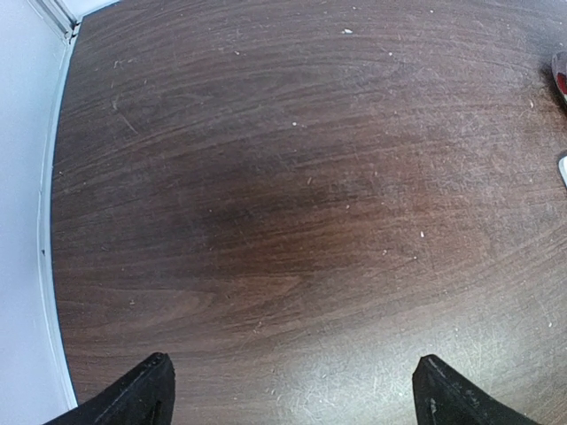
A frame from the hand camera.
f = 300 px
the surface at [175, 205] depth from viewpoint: 251 mm
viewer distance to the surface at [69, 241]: 246 mm
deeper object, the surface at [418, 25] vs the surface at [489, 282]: the surface at [418, 25]
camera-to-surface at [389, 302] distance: 235 mm
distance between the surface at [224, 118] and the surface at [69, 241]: 202 mm
